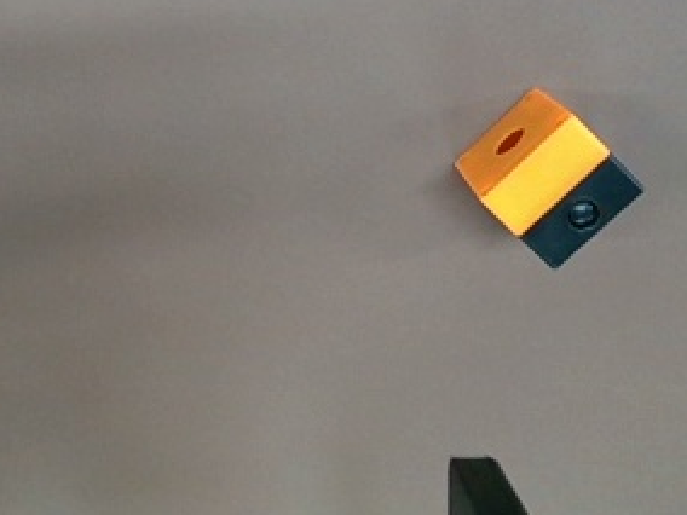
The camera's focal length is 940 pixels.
Operator: Which is at less depth: pixel <654, 446> or pixel <187, 54>? Use a full sentence.
Robot: Looking at pixel <654, 446> and pixel <187, 54>, what sits nearer the lens is pixel <187, 54>.
Operator: Could you work out the distance between pixel <654, 42> and pixel <654, 446>, in cm? Use a full sentence.
Robot: The segment joining pixel <654, 42> and pixel <654, 446> has a length of 29.3 centimetres.
Operator: Camera-to-pixel <603, 22> range, in cm? Use a full sentence.
Robot: The camera's distance to pixel <603, 22> comes out to 59.3 centimetres.
Operator: How far off is pixel <654, 42> from whoever took this picture, in cm? Use a full sentence.
Robot: In this image, the depth of pixel <654, 42> is roughly 60.1 centimetres.
Operator: What distance is pixel <235, 296> from the camera at, in cm? Use a full sentence.
Robot: Measured from the camera, pixel <235, 296> is 64.2 centimetres away.
Operator: Please tell me the depth of pixel <443, 238> as seen from the camera. Answer in cm. Use a full sentence.
Robot: As far as I can tell, pixel <443, 238> is 64.0 centimetres from the camera.
Operator: how far away is pixel <414, 59> from the camera in this shot
Answer in cm. Use a full sentence.
Robot: The range from the camera to pixel <414, 59> is 59.0 centimetres.
